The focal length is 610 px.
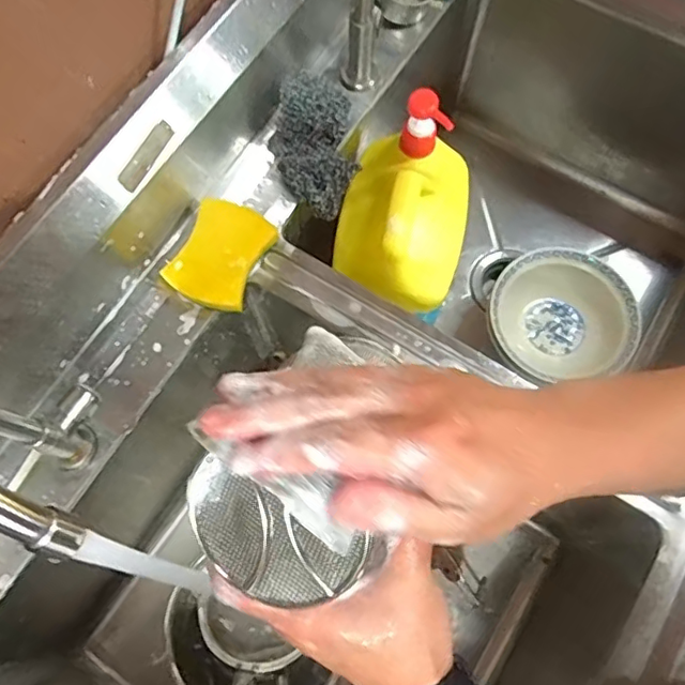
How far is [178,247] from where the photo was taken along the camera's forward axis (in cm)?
59.3

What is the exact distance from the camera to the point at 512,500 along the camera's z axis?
0.26m

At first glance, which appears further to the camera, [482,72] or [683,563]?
[482,72]

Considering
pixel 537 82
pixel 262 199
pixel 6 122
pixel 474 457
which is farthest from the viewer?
pixel 537 82

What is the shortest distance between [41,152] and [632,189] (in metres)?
0.79

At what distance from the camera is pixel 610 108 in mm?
820

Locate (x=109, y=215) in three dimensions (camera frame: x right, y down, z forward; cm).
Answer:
(-19.4, -10.6, 51.0)

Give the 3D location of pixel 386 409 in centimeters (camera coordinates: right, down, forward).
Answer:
(1.9, 2.8, 25.7)

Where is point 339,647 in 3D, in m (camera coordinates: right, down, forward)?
(-0.001, 0.151, 0.303)

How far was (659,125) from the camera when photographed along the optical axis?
79.9 cm

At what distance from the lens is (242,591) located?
302 mm

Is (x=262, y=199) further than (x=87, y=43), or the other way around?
(x=262, y=199)

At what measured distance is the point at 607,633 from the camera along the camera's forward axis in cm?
72.8

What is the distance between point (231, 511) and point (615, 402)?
195mm

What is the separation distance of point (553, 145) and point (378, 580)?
31.44 inches

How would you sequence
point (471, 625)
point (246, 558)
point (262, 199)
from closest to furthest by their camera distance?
point (246, 558)
point (262, 199)
point (471, 625)

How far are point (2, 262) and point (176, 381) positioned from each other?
35.4cm

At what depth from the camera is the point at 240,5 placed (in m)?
0.54

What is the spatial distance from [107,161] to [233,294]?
6.07 inches

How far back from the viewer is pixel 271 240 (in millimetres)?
590

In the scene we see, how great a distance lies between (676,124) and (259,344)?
23.79 inches

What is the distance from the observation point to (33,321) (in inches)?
19.56

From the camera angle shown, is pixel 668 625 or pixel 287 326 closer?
pixel 668 625
